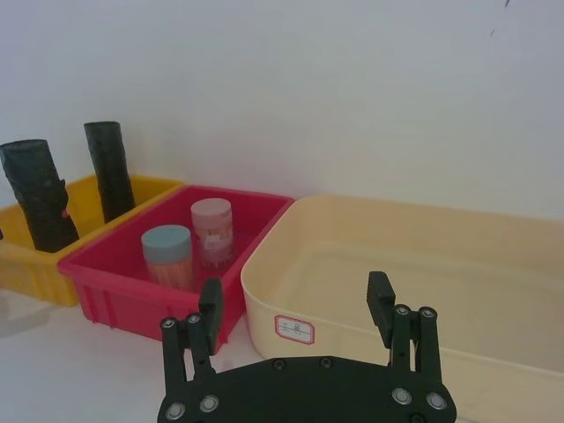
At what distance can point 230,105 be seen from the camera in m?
0.480

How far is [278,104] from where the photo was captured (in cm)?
45.7

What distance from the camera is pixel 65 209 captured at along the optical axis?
0.423 meters

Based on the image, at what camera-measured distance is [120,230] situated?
397 mm

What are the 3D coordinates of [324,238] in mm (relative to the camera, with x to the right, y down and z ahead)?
(58, 37, 486)

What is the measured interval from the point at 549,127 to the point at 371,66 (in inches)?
8.02

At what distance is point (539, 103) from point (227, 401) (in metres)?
0.427

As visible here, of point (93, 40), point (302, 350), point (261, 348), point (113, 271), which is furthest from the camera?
point (93, 40)

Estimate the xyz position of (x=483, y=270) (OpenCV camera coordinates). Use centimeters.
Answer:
(24.4, 7.3, 42.1)

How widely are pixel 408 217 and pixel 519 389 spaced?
256mm

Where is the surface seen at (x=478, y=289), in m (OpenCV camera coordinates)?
(0.223, 0.089, 0.392)

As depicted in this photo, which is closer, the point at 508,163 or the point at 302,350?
the point at 302,350

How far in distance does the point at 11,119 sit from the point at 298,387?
0.758 meters

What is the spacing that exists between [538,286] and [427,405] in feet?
1.258

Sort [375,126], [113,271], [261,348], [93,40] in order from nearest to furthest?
1. [261,348]
2. [113,271]
3. [375,126]
4. [93,40]

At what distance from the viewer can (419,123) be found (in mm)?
411

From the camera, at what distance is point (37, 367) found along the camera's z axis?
0.303m

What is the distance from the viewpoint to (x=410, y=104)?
0.405 metres

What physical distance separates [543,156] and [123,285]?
458 millimetres

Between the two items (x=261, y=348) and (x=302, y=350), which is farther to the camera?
(x=261, y=348)

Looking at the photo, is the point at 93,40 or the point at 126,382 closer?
the point at 126,382

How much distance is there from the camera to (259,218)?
50.3 centimetres

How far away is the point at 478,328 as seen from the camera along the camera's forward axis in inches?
13.42
